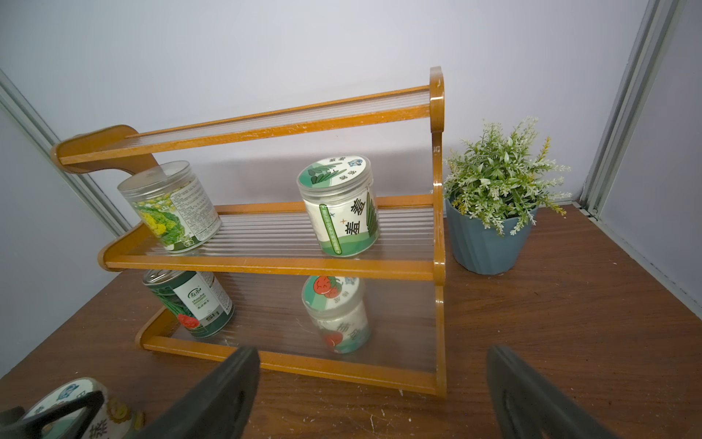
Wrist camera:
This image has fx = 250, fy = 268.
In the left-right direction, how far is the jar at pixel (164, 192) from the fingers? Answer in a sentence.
Measured left/right from the fingertips, the jar at pixel (164, 192) sits 260 mm to the left.

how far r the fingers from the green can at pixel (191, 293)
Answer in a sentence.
The separation between the fingertips and the green can at pixel (191, 293) measures 374 mm.

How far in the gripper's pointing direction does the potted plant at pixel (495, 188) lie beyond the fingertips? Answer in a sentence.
The axial distance from the jaws to the potted plant at pixel (495, 188) is 254 mm.

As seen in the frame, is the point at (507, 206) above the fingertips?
Yes.

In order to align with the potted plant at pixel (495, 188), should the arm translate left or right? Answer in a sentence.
Relative to the end effector, the potted plant at pixel (495, 188) falls on the right.

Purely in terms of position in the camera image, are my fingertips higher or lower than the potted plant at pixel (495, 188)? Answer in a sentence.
The fingertips are lower in the camera image.

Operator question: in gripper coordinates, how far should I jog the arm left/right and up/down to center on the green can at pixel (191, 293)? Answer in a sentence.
To center the green can at pixel (191, 293) on the tool axis, the gripper moves 257 mm to the left and 165 mm down.

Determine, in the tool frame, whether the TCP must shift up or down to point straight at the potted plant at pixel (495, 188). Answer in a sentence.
For pointing at the potted plant at pixel (495, 188), the required vertical shift in the gripper's frame is down.

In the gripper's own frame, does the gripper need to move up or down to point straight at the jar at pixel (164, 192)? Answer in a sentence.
In the gripper's frame, the vertical direction toward the jar at pixel (164, 192) is down.

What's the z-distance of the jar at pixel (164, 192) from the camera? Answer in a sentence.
The distance from the camera to the jar at pixel (164, 192) is 319 mm.

